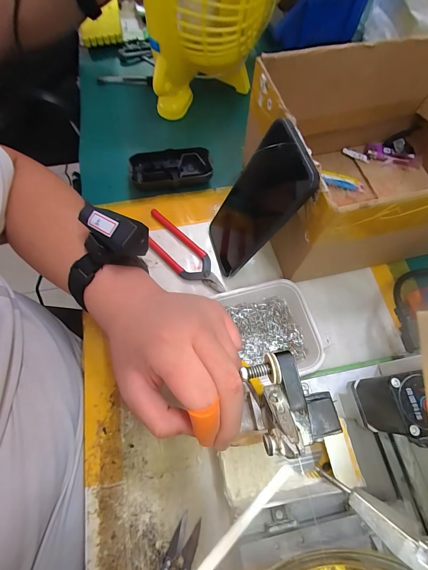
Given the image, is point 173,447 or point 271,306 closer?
point 173,447

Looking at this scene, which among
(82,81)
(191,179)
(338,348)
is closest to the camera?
(338,348)

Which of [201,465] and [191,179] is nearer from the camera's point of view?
[201,465]

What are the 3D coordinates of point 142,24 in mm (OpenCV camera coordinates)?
(-135, -494, 535)

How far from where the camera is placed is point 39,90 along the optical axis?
658 millimetres

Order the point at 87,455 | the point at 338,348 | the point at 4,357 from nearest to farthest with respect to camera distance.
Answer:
the point at 4,357 → the point at 87,455 → the point at 338,348

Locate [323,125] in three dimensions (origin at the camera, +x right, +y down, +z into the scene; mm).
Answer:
(140, -205, 363)

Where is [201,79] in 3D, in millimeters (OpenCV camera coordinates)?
(-20, -348, 478)

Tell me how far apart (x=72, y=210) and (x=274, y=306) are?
0.248 metres

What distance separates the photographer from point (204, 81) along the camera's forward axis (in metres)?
0.479

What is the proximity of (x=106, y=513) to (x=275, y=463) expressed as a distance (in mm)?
159

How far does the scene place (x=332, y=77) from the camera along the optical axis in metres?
0.304

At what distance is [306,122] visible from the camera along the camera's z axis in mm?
352

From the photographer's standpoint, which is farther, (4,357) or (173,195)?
(173,195)

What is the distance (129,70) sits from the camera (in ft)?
1.622

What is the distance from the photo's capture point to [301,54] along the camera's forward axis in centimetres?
27.7

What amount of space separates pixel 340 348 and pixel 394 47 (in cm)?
32.2

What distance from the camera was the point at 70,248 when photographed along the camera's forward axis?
275 mm

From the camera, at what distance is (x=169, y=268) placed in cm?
34.7

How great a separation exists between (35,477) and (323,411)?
0.255m

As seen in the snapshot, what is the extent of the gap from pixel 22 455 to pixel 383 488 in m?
0.316

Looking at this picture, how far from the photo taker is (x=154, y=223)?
0.379 meters

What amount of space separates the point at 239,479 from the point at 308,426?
116mm
